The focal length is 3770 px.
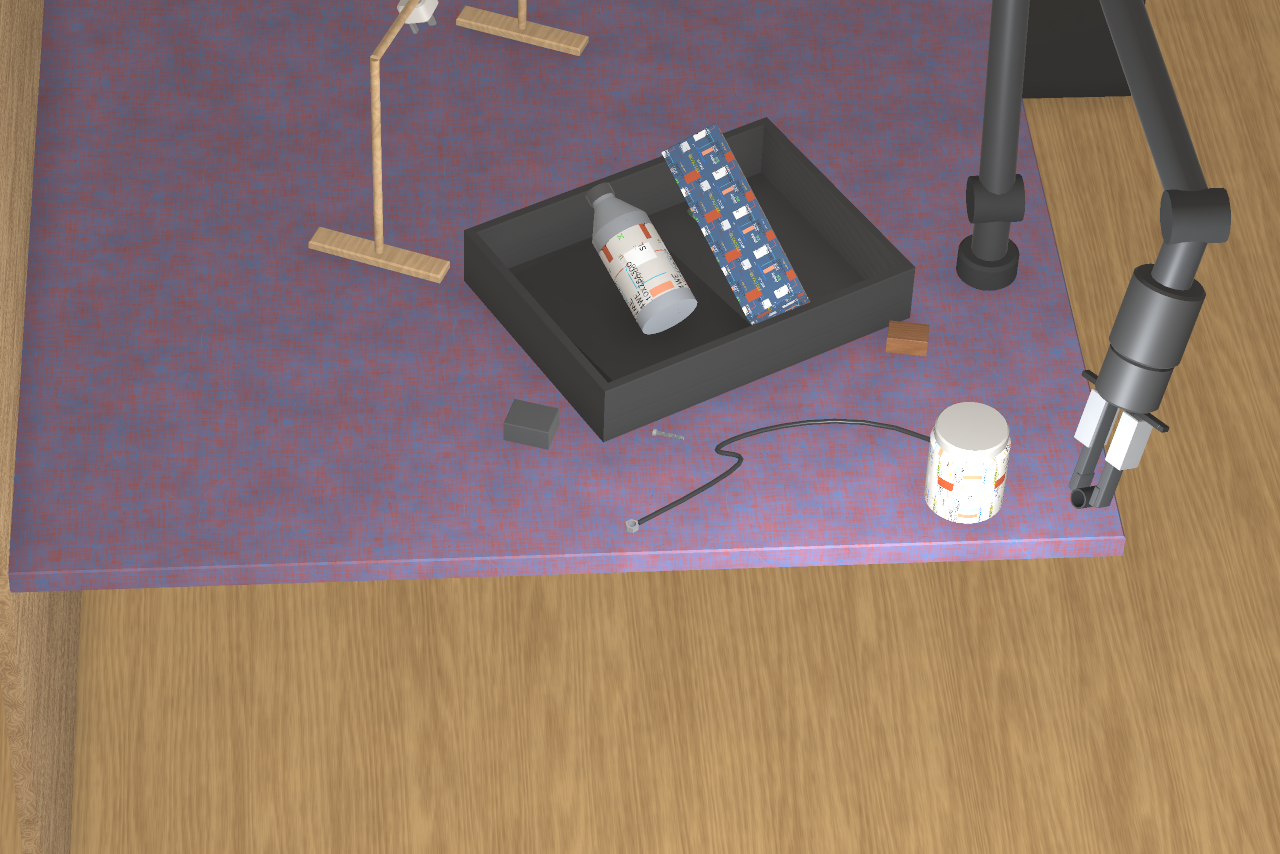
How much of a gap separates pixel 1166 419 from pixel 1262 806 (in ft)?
2.28

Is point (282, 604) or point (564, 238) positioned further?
point (282, 604)

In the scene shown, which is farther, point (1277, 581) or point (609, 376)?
point (1277, 581)

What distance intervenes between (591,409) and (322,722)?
87.0 cm

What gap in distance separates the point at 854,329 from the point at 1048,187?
1.44 meters

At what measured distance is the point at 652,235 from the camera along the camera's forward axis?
13.452 ft

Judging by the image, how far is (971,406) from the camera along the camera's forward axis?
3938mm

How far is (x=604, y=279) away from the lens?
13.720ft

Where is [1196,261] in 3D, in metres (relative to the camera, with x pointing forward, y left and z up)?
(3.618, -0.535, 0.159)

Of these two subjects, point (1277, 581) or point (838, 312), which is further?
point (1277, 581)

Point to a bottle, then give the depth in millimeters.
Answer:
(639,262), 4080 millimeters

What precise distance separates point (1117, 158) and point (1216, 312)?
1.160ft

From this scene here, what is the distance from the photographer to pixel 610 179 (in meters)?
4.24

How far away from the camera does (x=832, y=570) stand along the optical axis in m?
4.95

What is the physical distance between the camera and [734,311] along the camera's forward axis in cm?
415.0

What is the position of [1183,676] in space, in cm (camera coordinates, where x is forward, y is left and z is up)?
(483.0, -69.7, -32.0)

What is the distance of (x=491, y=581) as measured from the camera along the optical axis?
4.91 meters

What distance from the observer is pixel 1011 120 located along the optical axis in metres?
4.10
